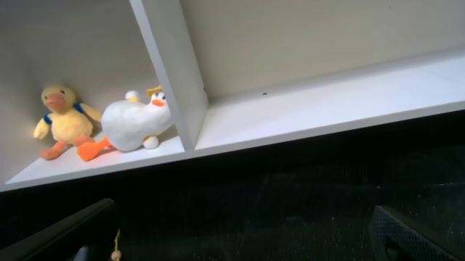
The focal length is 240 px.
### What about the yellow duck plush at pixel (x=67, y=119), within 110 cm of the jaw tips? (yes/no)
yes

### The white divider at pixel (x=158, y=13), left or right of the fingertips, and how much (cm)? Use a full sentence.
To be in line with the white divider at pixel (x=158, y=13), the fingertips should slide 9.1 cm left.

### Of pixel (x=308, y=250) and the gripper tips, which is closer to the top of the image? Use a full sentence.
The gripper tips are closer to the top edge than pixel (x=308, y=250).

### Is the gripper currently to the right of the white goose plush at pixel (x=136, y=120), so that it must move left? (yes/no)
yes

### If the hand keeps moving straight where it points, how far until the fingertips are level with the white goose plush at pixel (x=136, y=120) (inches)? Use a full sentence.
To be level with the white goose plush at pixel (x=136, y=120), the gripper must still advance 8.9 in.

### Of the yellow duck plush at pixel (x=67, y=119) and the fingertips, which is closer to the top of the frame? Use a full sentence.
The yellow duck plush at pixel (x=67, y=119) is nearer the top of the frame than the fingertips.

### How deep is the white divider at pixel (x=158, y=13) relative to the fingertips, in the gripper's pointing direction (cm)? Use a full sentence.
The forward distance from the fingertips along the gripper's axis to the white divider at pixel (x=158, y=13) is 23.9 cm.

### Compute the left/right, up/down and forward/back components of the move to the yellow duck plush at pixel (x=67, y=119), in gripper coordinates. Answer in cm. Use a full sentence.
Using the gripper's own axes, the move from the fingertips to the yellow duck plush at pixel (x=67, y=119) is 29.8 cm left, 10.5 cm down and 30.2 cm forward.

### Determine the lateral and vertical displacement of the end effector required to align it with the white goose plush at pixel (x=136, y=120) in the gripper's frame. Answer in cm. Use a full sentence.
To center the white goose plush at pixel (x=136, y=120) on the tool axis, the gripper moves 13.8 cm left and 6.9 cm down.

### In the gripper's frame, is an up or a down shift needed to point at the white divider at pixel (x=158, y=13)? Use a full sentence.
For pointing at the white divider at pixel (x=158, y=13), the required vertical shift in gripper coordinates is up.

